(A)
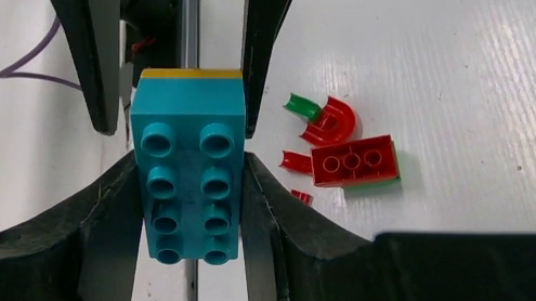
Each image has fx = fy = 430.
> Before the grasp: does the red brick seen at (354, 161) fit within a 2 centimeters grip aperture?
Nope
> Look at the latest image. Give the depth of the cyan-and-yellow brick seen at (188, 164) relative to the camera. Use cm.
12.4 centimeters
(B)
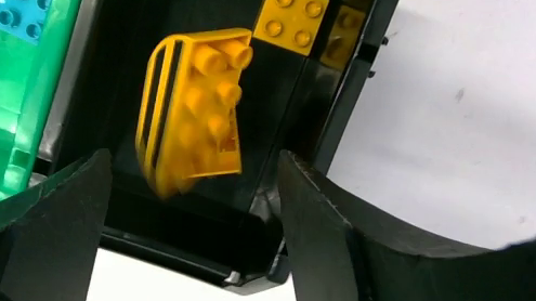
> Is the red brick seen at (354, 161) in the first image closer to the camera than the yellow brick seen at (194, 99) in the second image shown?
Nope
